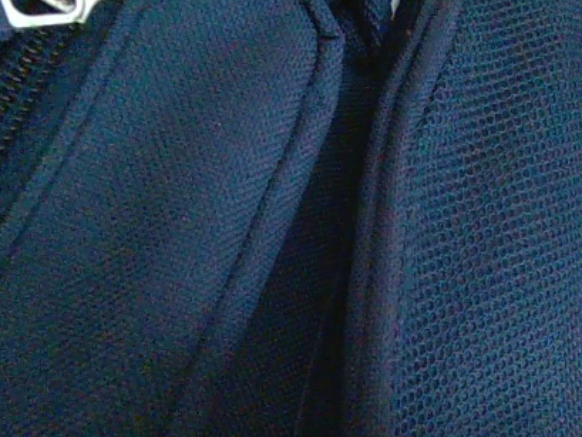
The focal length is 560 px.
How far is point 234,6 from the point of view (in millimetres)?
107

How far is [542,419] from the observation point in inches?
3.87

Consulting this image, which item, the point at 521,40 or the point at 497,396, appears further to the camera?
the point at 521,40

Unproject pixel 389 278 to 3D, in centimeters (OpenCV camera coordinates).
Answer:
(1.5, 0.9, 8.6)

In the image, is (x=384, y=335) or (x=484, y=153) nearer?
(x=384, y=335)

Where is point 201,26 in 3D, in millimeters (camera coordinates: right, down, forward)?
(-15, -34, 103)

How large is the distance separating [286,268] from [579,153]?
72 millimetres

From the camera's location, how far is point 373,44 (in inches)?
4.63

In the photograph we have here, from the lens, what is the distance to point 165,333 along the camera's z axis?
8.9 centimetres

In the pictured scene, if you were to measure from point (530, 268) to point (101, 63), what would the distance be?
0.085 m

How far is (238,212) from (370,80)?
0.140ft

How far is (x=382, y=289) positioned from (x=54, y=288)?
1.91 inches

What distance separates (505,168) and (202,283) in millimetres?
64

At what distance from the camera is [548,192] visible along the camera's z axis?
4.43 inches

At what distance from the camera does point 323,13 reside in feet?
0.372

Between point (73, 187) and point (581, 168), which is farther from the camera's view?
point (581, 168)

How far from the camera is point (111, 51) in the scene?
0.095 metres

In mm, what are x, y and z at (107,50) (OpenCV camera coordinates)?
(-29, -27, 95)

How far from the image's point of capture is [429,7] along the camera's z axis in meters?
0.111

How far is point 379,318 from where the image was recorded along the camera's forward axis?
8.3 centimetres

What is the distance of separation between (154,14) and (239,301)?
0.050 m
